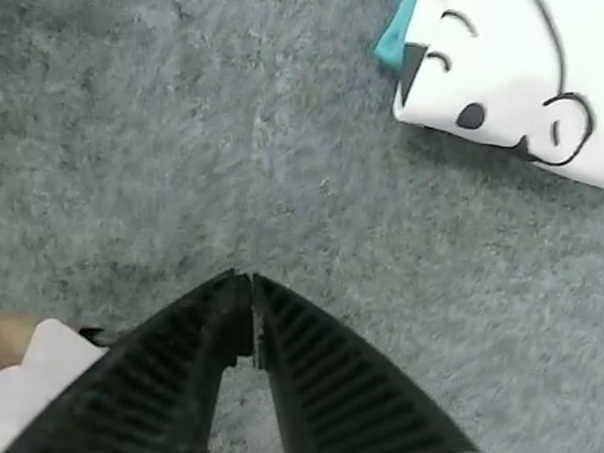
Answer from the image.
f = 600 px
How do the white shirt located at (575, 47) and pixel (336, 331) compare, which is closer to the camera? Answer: Pixel (336, 331)
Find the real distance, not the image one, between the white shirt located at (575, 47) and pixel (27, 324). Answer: 220 millimeters
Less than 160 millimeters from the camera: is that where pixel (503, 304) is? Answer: No
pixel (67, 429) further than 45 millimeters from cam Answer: Yes
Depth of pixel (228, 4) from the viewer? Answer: 219 millimeters
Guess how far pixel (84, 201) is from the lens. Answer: 222 millimeters
